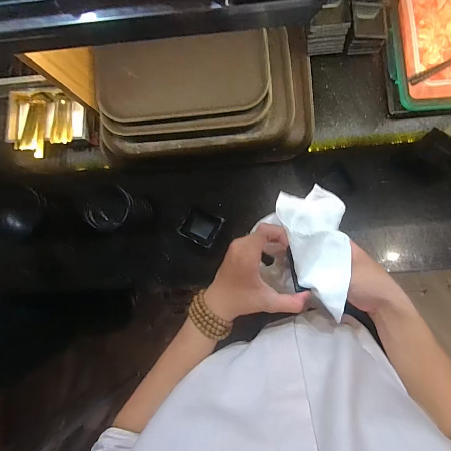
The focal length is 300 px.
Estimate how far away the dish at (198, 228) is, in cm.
59.9
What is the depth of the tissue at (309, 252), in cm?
38.6
